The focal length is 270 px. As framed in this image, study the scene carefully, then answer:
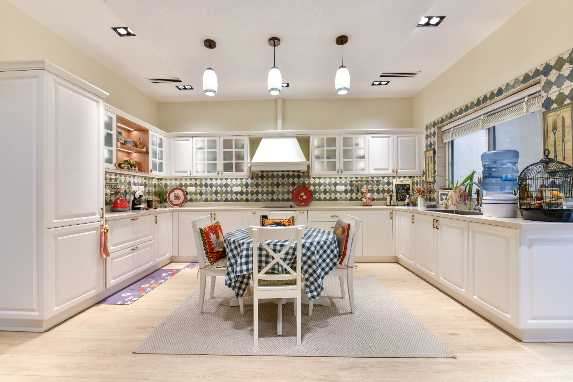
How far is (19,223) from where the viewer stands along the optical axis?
2125 millimetres

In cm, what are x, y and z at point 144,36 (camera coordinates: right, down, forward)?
(-144, -156, 269)

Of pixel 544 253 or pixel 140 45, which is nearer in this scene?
pixel 544 253

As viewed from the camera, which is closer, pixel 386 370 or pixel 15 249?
pixel 386 370

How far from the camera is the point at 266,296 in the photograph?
6.35 feet

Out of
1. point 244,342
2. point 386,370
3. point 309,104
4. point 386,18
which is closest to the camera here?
point 386,370

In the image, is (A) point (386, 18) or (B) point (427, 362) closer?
(B) point (427, 362)

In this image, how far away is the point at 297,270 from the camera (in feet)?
6.38

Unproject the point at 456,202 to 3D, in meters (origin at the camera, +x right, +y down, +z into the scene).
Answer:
(2.14, 0.14, 3.33)

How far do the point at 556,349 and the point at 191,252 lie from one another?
4.31 m

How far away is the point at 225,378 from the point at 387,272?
2881mm

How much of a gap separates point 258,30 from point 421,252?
3.29 m

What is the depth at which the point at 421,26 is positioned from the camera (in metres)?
2.87

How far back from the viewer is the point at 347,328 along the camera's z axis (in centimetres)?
221

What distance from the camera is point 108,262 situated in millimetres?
2838

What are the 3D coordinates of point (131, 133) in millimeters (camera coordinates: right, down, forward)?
(-2437, -901, 4184)

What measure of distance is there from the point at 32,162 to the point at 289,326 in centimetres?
248

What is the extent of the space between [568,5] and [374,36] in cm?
148

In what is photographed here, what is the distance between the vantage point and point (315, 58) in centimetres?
326

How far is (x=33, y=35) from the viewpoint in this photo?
2.71 meters

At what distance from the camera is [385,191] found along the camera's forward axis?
4898 mm

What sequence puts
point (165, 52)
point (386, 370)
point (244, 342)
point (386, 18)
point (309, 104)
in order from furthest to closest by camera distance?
1. point (309, 104)
2. point (165, 52)
3. point (386, 18)
4. point (244, 342)
5. point (386, 370)

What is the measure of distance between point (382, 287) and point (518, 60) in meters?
2.76
